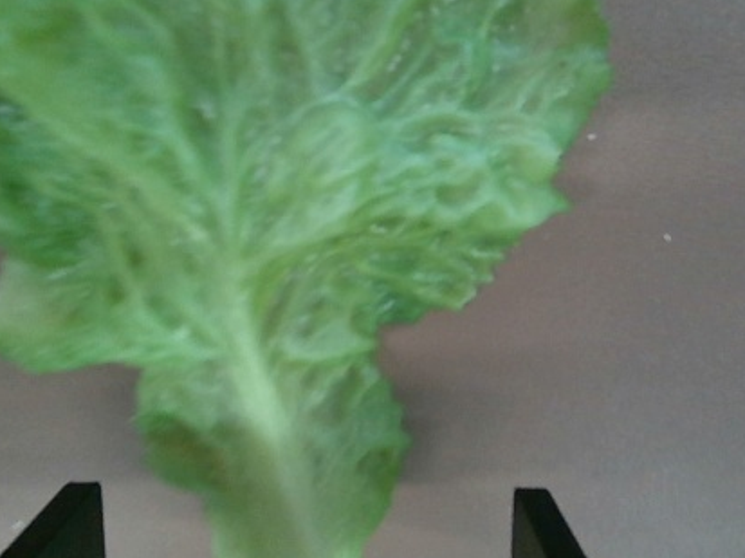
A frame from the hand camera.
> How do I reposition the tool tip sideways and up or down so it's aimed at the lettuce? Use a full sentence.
In its own frame, the gripper should go toward the lettuce by 0.1cm left and 9.4cm up.
